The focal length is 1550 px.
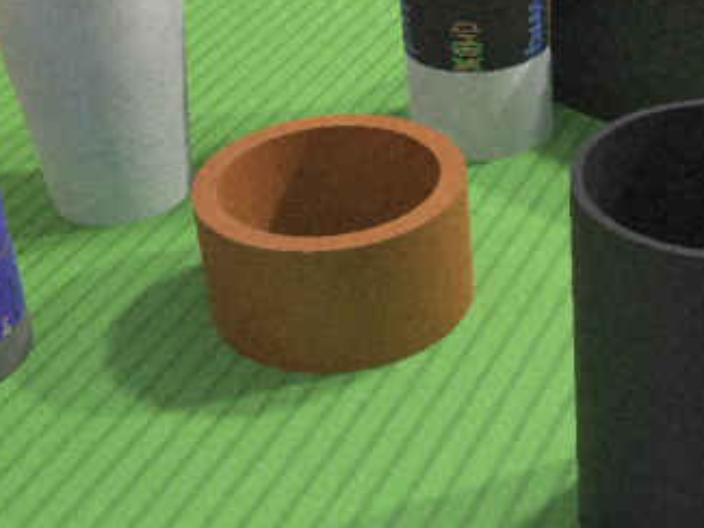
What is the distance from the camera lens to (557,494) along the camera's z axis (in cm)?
45.6

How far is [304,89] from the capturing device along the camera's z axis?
69.9 centimetres

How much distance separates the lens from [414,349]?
20.49 inches

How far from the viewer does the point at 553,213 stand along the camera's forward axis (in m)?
0.59

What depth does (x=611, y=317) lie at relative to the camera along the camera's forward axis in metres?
0.38

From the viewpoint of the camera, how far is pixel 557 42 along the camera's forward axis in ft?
2.13

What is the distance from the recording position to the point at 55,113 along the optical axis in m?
0.58

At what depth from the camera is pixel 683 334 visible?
0.36 metres

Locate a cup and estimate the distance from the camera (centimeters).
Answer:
(92,42), 56.3 centimeters
